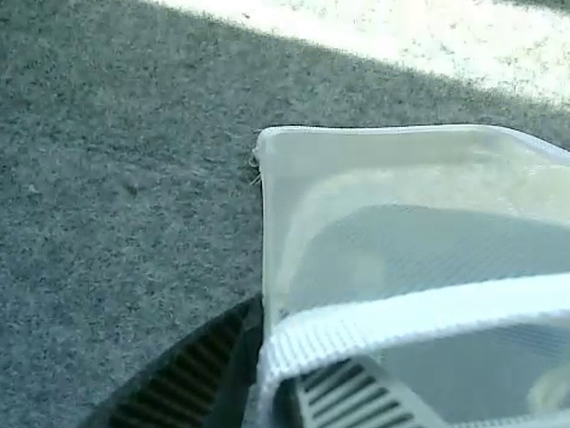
From the viewpoint of this photo, the spot at pixel 69,131 is 0.298 m away.
Measured from the camera, the spot at pixel 552,306 is 0.109 m away.
The vector from the spot at pixel 62,217 to the spot at pixel 69,131 has a length of 0.047 m.
The vector from the spot at pixel 141,289 to the spot at pixel 552,306 has a length of 0.216 m.
Judging by eye, the spot at pixel 149,19 is 0.309 m from the camera.
The z-distance from the camera to the spot at pixel 288,3 is 0.309 m.
